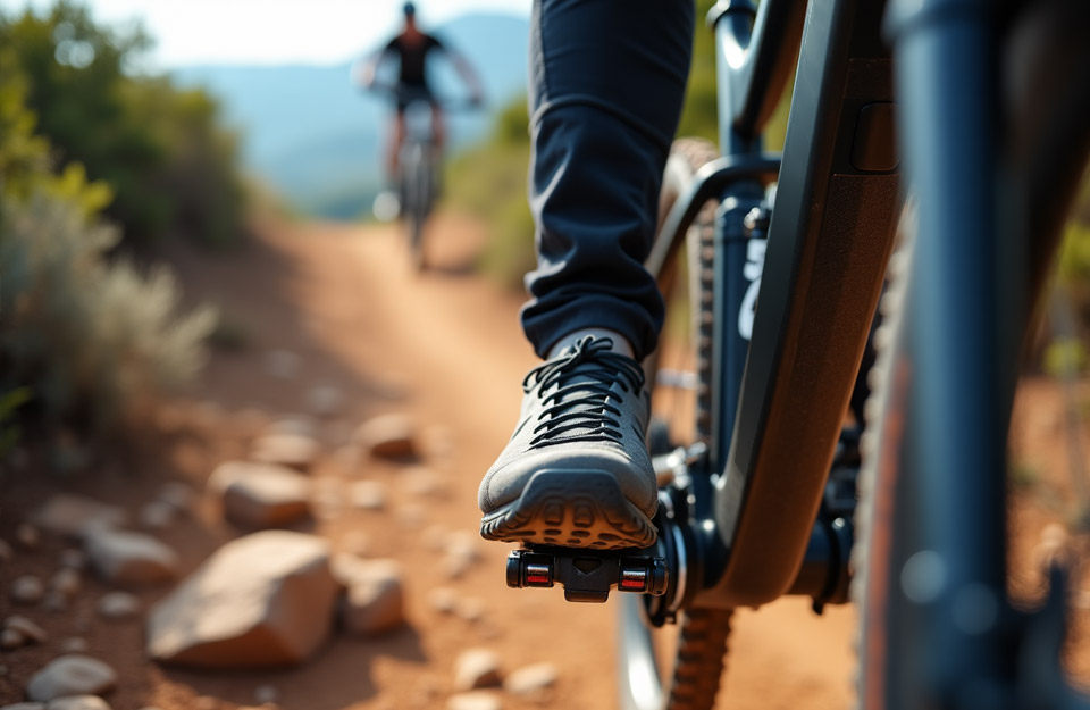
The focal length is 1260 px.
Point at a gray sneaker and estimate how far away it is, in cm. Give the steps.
Pixel: (577, 456)
Endpoints: (552, 544), (609, 340)
Size in pixels = √((609 − 552)² + (544 − 340)²) = 212 px
Physical size ≈ 15.6 cm
Depth = focal length × physical size ÷ size in pixels = 1260 × 15.6 ÷ 212 = 92.7 cm
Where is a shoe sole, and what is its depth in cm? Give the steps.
Pixel: (571, 515)
Endpoints: (487, 515), (651, 521)
Size in pixels = √((651 − 487)² + (521 − 515)²) = 164 px
Physical size ≈ 11.7 cm
Depth = focal length × physical size ÷ size in pixels = 1260 × 11.7 ÷ 164 = 89.9 cm
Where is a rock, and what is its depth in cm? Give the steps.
Pixel: (250, 606)
Endpoints: (148, 646), (332, 571)
Size in pixels = √((332 − 148)² + (646 − 571)²) = 199 px
Physical size ≈ 22.3 cm
Depth = focal length × physical size ÷ size in pixels = 1260 × 22.3 ÷ 199 = 141.2 cm
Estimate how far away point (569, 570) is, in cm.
92.9
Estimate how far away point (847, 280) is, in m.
0.911
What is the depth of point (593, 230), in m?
1.010
